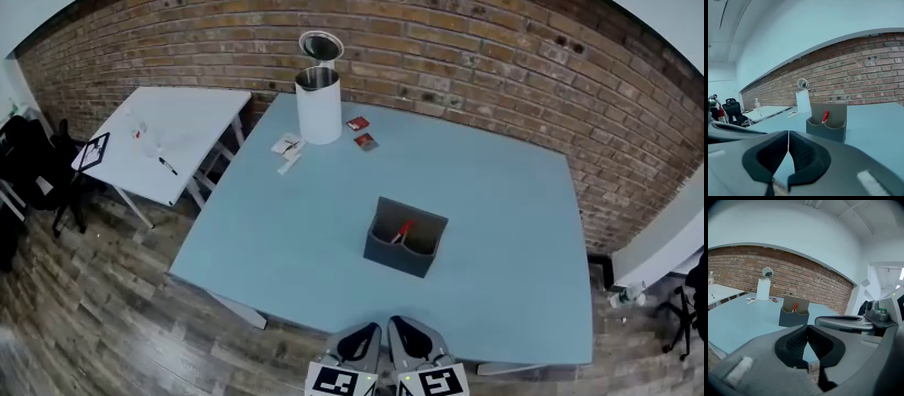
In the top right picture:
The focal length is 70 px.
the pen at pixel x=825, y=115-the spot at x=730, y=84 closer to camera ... pen at pixel x=825, y=115
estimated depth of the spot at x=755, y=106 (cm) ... 183.1
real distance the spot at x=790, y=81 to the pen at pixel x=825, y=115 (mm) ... 844
